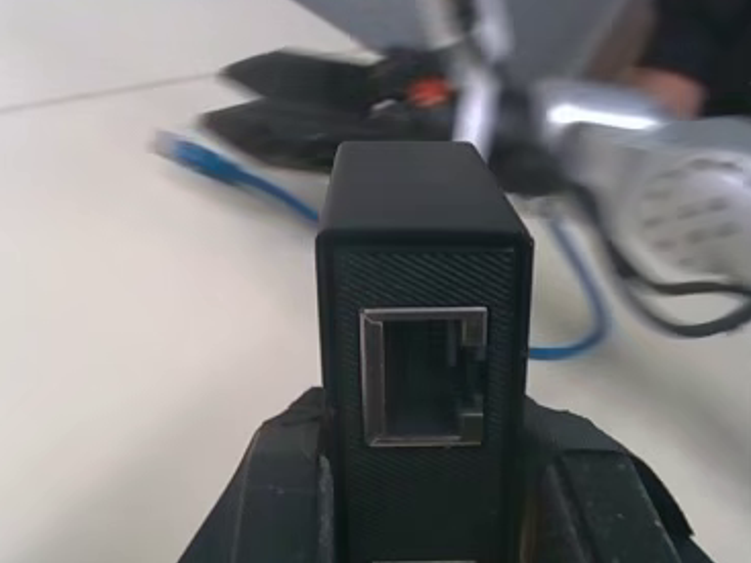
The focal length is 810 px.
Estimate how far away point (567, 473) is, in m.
0.07
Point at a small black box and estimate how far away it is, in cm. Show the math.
Pixel: (424, 248)
Endpoints: (330, 426), (520, 426)
Apparent size = 520 − 330 = 190 px
True size ≈ 1.9 cm
Depth = focal length × true size ÷ apparent size = 810 × 1.9 ÷ 190 = 8.1 cm
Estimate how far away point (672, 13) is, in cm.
80.4
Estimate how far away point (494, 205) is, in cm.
8.5
